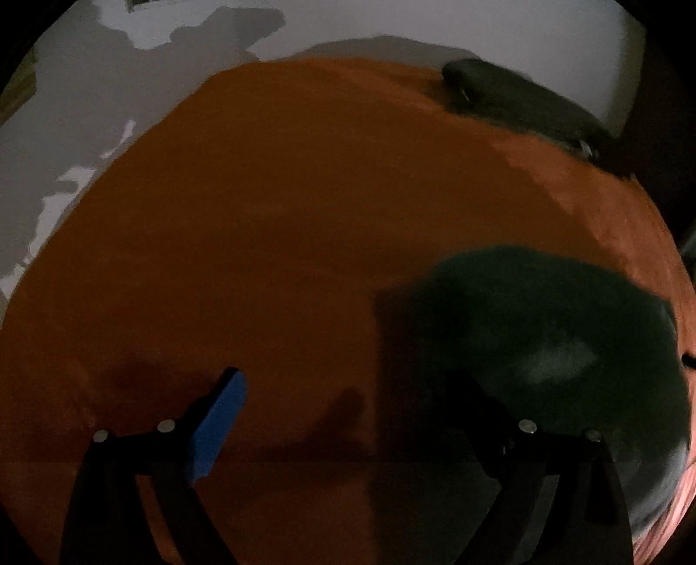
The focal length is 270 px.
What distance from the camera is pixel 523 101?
41.1 centimetres
